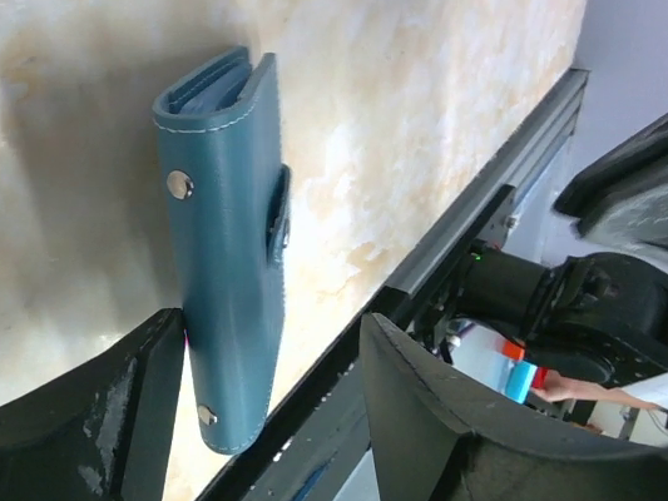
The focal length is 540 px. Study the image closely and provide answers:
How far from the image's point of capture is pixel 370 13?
231 millimetres

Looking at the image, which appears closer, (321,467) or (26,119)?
(26,119)

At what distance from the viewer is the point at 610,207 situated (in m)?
0.137

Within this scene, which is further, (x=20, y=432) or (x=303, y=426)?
(x=303, y=426)

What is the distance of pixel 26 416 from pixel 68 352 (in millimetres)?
94

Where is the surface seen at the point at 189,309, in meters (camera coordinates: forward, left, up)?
(0.135, 0.037, -0.015)

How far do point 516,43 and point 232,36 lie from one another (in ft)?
0.968

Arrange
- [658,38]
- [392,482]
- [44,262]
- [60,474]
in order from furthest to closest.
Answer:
[658,38], [44,262], [392,482], [60,474]

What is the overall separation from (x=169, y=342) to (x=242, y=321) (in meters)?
0.021

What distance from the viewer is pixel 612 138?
0.664 metres

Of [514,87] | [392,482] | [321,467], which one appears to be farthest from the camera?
[514,87]

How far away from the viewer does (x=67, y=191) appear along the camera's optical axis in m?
0.137

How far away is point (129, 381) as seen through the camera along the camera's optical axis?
0.299ft

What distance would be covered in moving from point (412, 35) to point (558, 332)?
235 mm

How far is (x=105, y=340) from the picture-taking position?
0.548ft

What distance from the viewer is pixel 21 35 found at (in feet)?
0.375

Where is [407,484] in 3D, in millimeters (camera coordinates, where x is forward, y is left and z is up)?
(99, -13, -42)

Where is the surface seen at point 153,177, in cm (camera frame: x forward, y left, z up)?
(16.2, 5.6, 2.3)

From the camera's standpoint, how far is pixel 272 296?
158 mm

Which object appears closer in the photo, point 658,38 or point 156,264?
point 156,264

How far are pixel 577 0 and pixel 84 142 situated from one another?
0.493m

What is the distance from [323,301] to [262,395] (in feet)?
0.427

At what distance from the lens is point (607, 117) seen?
2.131ft
